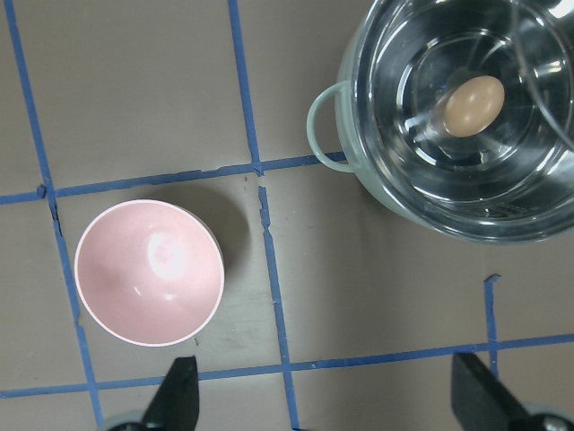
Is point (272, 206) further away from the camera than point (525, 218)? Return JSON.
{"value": true}
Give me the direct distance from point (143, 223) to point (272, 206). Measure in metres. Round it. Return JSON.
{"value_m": 0.14}
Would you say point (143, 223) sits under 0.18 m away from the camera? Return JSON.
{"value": false}
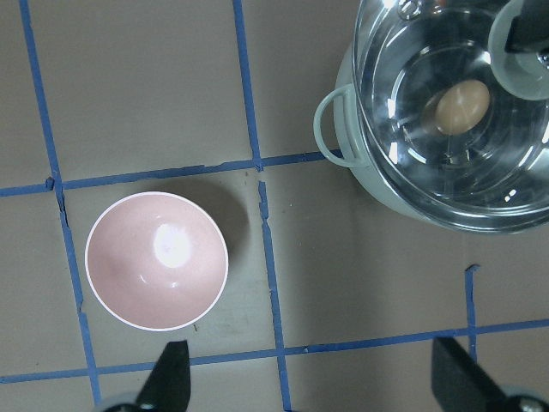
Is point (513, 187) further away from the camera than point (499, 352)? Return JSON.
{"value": false}
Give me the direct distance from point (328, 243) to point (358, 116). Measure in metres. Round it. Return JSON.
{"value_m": 0.19}
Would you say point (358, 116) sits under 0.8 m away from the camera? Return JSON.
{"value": true}
